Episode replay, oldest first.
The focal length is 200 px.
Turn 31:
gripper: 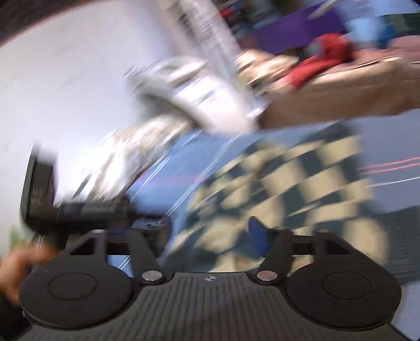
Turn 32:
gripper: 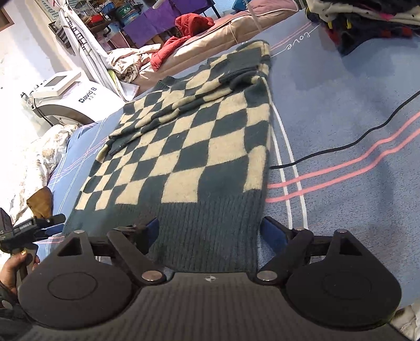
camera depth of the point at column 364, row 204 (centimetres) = 12.9
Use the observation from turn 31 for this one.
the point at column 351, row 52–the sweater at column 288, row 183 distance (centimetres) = 104.6
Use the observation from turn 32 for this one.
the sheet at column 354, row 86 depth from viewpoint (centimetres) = 17.6
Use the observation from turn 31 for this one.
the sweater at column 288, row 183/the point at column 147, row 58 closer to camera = sweater at column 288, row 183
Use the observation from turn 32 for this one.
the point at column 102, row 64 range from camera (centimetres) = 108.2
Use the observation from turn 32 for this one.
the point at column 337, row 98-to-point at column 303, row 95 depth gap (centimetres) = 3.7
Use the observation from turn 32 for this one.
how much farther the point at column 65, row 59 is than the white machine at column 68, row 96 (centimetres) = 27.5
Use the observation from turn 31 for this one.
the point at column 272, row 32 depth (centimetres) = 155.3
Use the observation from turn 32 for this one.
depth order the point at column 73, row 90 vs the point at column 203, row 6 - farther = point at column 203, row 6
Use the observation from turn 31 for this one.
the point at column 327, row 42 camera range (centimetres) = 81.0
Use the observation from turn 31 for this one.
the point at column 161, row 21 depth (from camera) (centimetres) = 127.4
